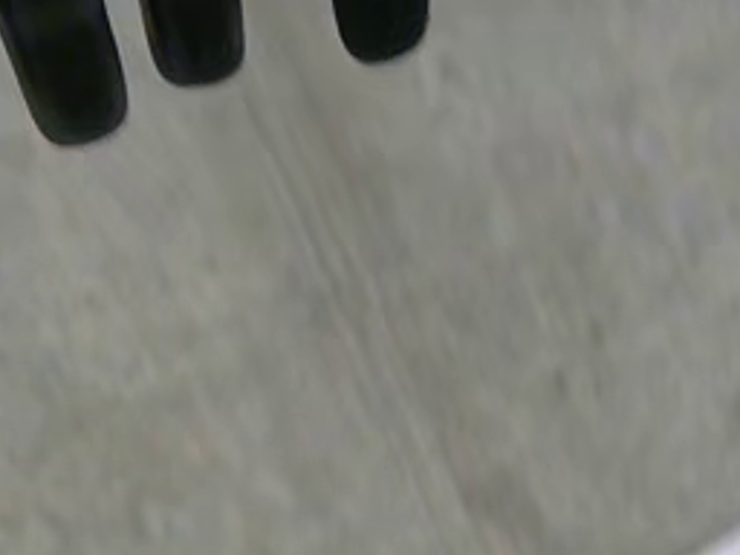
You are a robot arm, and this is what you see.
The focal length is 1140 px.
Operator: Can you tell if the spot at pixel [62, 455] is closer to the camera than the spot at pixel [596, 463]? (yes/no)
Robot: yes
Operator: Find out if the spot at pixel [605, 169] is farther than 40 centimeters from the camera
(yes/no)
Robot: yes
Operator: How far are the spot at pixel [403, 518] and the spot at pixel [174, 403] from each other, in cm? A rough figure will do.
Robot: 15 centimeters
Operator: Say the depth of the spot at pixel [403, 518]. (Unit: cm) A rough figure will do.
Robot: 67 centimeters
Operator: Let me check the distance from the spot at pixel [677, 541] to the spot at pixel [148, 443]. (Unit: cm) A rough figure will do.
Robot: 35 centimeters
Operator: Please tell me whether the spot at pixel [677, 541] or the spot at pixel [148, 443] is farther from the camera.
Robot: the spot at pixel [677, 541]
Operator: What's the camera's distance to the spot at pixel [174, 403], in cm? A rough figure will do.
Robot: 63 centimeters
